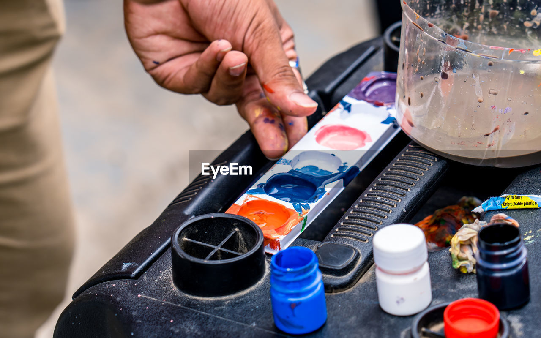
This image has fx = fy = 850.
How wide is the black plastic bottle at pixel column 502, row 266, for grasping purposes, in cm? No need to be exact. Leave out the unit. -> 3
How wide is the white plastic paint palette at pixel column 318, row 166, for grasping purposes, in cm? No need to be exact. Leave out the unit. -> 5
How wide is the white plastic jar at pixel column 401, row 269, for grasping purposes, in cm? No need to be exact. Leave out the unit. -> 3
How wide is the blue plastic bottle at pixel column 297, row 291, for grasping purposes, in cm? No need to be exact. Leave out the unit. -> 3
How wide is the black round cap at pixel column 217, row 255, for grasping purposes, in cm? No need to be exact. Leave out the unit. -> 6
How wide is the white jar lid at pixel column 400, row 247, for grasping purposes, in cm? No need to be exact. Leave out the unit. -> 3
